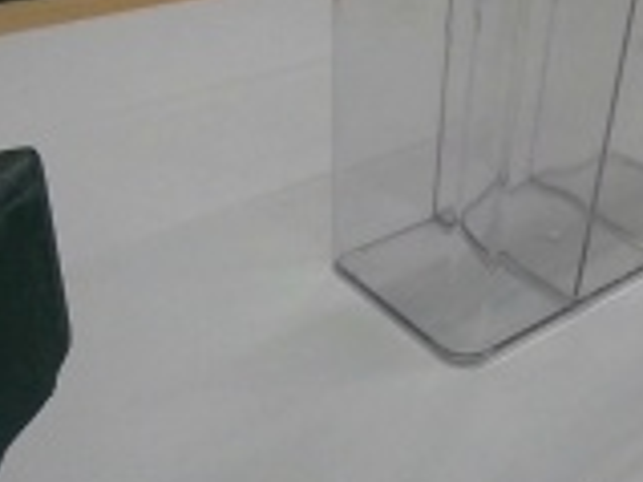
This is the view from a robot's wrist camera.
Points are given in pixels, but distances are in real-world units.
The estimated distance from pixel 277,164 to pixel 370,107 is 10.0 centimetres.
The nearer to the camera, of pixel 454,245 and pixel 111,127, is pixel 454,245.
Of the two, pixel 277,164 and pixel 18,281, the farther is pixel 277,164.
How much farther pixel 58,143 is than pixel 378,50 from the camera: 11.9 centimetres.
